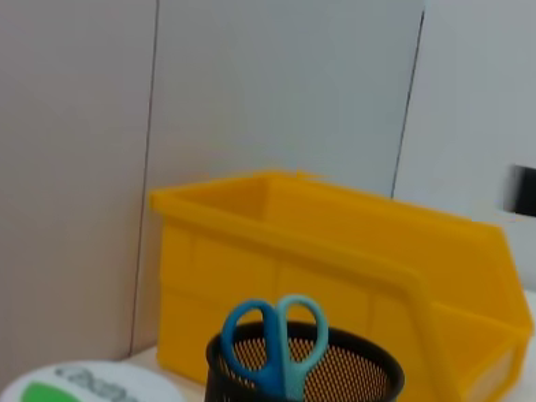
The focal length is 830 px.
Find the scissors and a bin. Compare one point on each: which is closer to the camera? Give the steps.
Scissors: pixel (279, 379), depth: about 35.1 cm
Bin: pixel (420, 280), depth: about 42.4 cm
Compare the depths: 35.1 < 42.4
Closer: scissors
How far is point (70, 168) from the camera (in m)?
0.473
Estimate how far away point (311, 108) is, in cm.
69.0
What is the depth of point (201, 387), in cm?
52.6
